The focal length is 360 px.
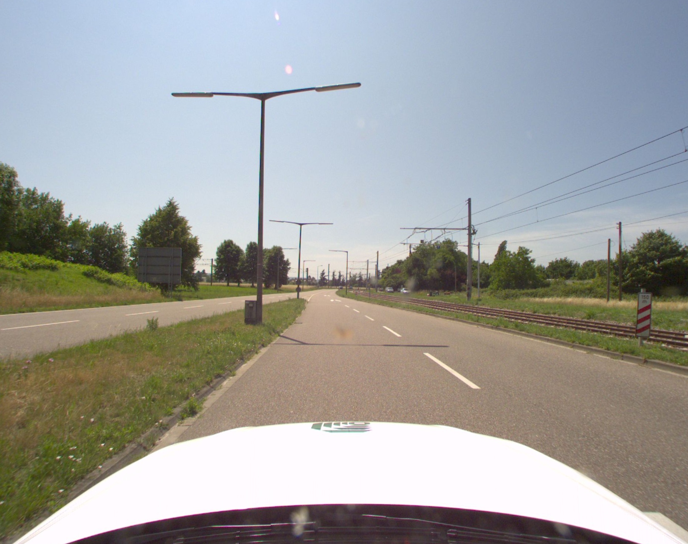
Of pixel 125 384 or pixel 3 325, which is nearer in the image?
pixel 125 384

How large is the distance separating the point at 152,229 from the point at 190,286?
2358cm

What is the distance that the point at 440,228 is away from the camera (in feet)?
120

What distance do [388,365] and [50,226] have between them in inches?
2390

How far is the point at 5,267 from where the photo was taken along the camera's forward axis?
2869 cm

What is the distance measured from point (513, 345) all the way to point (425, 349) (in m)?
2.45

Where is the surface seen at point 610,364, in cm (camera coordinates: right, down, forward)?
(515, 177, 702)

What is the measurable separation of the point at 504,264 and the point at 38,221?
6867 centimetres

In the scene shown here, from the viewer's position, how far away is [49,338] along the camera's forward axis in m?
9.71

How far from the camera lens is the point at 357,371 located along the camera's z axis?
21.8ft

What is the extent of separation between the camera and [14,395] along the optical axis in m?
3.84

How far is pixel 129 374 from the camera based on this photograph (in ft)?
17.2

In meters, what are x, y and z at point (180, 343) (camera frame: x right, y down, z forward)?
(-3.60, 1.56, 7.78)

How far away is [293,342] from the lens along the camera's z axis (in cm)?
994

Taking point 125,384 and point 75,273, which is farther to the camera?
point 75,273

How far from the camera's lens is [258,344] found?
8731mm

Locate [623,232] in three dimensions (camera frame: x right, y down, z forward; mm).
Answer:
(31109, -4244, 41013)

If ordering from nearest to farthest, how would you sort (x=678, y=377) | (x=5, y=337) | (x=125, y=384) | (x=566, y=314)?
(x=125, y=384), (x=678, y=377), (x=5, y=337), (x=566, y=314)

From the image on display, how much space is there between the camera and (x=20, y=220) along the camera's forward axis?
80.2 ft

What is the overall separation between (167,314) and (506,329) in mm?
15694

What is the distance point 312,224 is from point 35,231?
39.0 metres

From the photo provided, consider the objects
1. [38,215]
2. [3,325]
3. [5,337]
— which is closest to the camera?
[5,337]

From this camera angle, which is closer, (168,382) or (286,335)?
(168,382)
